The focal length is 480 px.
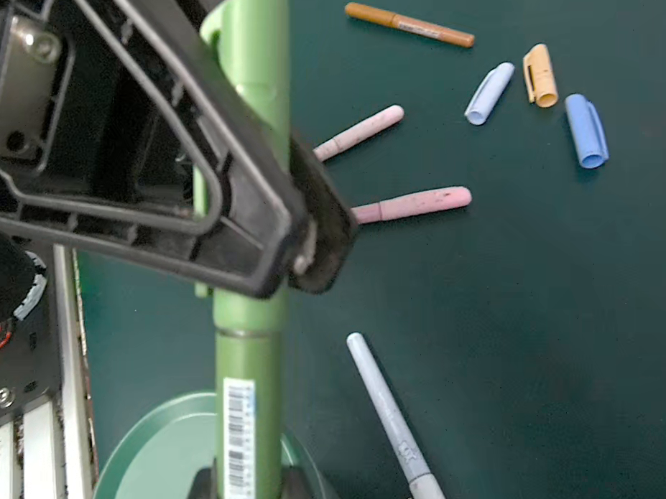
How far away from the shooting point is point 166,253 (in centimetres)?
8.7

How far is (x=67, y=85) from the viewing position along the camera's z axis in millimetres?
92

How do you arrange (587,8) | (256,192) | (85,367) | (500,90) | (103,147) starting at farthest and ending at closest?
(587,8) > (500,90) > (85,367) > (103,147) > (256,192)

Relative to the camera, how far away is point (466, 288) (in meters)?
0.316

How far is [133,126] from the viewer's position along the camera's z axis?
110mm

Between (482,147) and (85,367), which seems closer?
(85,367)

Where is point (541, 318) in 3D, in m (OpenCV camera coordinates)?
(0.112, 0.035, 0.299)

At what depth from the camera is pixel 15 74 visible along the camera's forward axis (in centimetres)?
9.0

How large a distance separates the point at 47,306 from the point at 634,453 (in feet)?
1.213

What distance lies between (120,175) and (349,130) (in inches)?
11.67

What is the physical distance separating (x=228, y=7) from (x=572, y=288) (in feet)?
0.906

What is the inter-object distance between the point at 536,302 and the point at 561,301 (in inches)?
0.49

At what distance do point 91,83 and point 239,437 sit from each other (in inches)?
2.93

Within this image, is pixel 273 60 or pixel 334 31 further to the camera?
pixel 334 31

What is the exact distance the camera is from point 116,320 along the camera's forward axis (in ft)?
1.120

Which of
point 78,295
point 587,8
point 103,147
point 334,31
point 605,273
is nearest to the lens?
point 103,147

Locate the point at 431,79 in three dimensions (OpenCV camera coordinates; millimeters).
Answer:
(80, -137, 427)

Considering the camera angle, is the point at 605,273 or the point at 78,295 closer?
the point at 605,273

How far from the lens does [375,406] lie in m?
0.278

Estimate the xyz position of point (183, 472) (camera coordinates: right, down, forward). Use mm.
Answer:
(-54, 74, 170)

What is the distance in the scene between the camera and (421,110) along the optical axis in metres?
0.408

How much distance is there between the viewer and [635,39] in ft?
1.343
